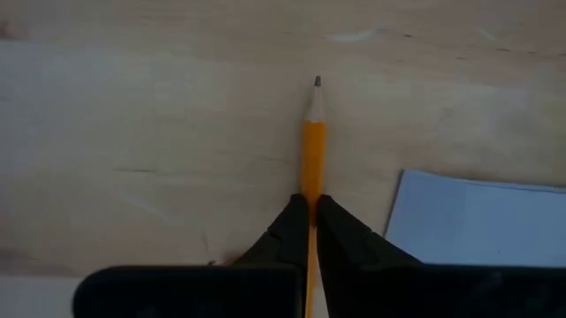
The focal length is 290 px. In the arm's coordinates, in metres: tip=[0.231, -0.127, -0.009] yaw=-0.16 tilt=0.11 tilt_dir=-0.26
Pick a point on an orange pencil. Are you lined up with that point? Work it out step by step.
Orange pencil: at (313, 141)
Going straight down, the gripper lands at: (310, 208)
Offset right in the picture ~ 0.000 m
Offset up in the picture ~ 0.027 m
Picture right, in the arm's axes = (cos(yaw), sin(yaw)) = (cos(-0.16), sin(-0.16)) = (0.987, -0.159)
Picture up, in the arm's axes = (-sin(yaw), cos(yaw)) = (0.159, 0.987)
Move = offset right * picture right + offset up * picture up = 0.000 * (0.987, -0.159) + 0.027 * (0.159, 0.987) = (0.004, 0.027) m
New position = tip + move = (0.231, -0.127) + (0.004, 0.027) = (0.235, -0.100) m
Length of the move = sqrt(0.004**2 + 0.027**2) = 0.027 m
Lined up (within 0.02 m)? 0.027 >= 0.02, so no
